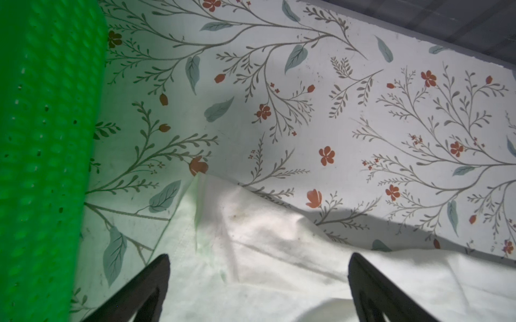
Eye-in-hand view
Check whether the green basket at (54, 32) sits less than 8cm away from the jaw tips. No
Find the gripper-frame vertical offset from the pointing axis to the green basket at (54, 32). 10.2cm up
